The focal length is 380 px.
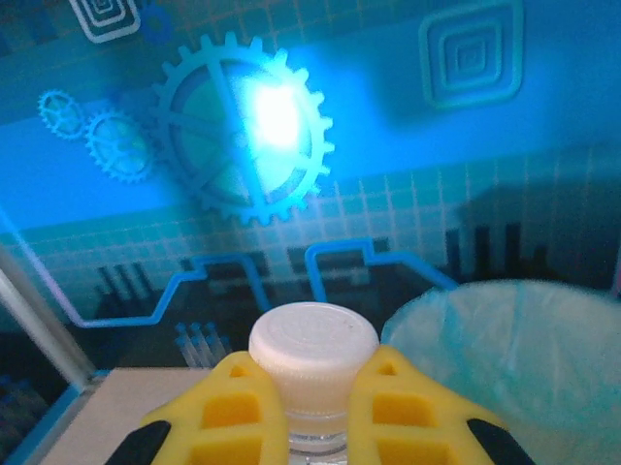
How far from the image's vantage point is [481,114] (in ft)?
1.602

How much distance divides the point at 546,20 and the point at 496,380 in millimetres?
408

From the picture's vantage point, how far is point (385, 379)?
0.076 m

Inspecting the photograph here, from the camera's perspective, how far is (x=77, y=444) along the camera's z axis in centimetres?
76.1

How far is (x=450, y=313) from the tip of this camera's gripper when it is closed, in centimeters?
39.6

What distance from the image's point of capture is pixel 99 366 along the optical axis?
3.124 ft

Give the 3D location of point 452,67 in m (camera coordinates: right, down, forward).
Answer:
(0.174, -0.210, 0.467)

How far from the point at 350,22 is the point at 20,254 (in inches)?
31.44

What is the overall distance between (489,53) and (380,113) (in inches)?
5.71

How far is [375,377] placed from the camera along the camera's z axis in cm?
7.7

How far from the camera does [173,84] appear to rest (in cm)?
54.6

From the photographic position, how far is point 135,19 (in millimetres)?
509

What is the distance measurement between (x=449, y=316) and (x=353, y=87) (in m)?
0.316

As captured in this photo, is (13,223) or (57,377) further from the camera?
(57,377)

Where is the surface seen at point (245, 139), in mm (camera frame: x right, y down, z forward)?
(-100, -146, 569)

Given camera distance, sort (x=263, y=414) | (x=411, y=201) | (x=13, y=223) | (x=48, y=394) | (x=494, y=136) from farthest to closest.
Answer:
1. (x=48, y=394)
2. (x=13, y=223)
3. (x=411, y=201)
4. (x=494, y=136)
5. (x=263, y=414)

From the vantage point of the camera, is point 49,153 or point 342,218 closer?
point 342,218

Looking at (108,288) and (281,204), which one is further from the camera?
(108,288)

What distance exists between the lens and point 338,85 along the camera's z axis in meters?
0.505

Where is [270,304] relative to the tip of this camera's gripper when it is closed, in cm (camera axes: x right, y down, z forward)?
(-8.1, 9.7, 63.7)

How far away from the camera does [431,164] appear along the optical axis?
0.535 meters

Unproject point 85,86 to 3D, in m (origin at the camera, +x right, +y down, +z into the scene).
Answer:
(-0.344, -0.228, 0.572)

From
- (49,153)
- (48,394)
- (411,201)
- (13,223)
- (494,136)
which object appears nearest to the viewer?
(494,136)

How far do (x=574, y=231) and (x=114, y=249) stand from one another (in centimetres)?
78.7

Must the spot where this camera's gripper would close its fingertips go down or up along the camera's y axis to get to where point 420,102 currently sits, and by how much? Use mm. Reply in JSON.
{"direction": "up", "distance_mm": 211}

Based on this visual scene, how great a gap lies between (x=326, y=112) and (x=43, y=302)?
2.564 ft

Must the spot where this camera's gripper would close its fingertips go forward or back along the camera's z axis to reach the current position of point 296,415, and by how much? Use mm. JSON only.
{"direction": "back", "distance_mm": 29}
